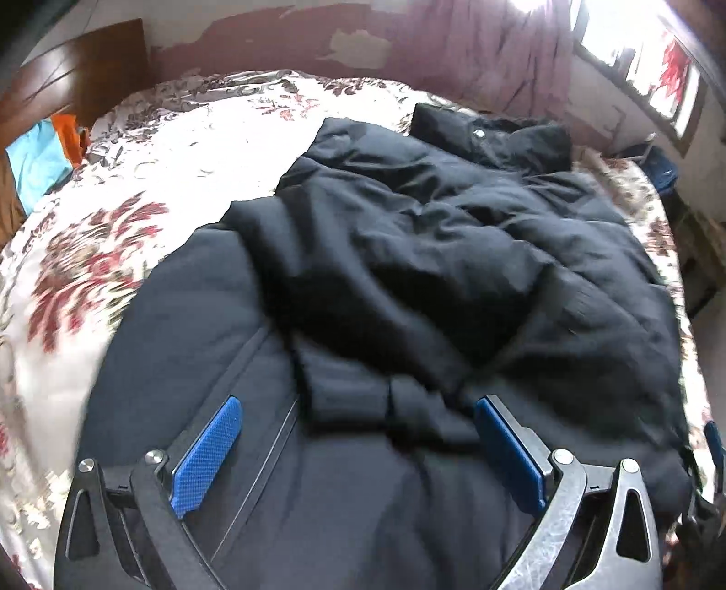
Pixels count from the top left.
[request] By how much does the camera's distance to the spot at pixel [272, 110] exceed its distance to the spot at pixel [225, 326]?
[reply] 24.0 centimetres
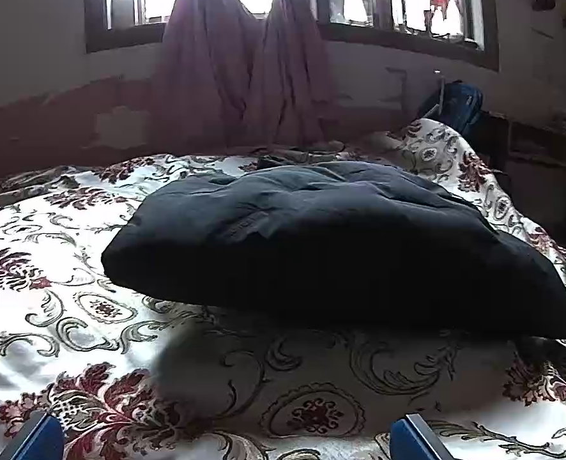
[request] By how much does the camera's distance to the spot at pixel [45, 289] exceed its distance to the spot at pixel [382, 217]?
[reply] 5.6 centimetres
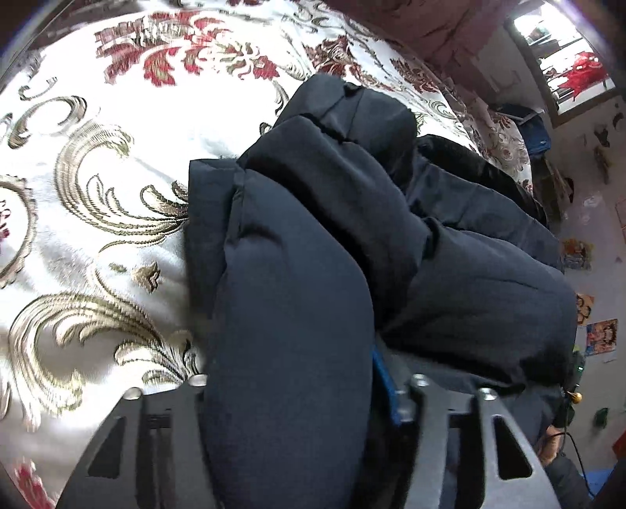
[request] By how much does the camera's distance to the spot at pixel [446, 90] exceed its distance to the spot at pixel [180, 150]?
[reply] 37.1 centimetres
